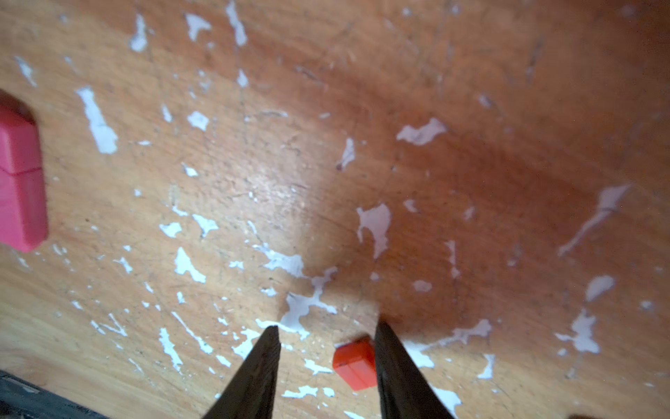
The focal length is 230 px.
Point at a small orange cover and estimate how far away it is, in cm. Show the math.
Location: (354, 362)
Opposite edges: (349, 342), (363, 389)
Span in the image = √((363 - 349)² + (389 - 342)²) = 49 px
Real span ≈ 2.2 cm
Distance from the camera = focal length × real span / span in the image = 230 × 2.2 / 49 = 10.3 cm
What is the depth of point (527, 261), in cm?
7.3
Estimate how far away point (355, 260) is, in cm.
8.3
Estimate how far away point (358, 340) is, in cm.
10.0
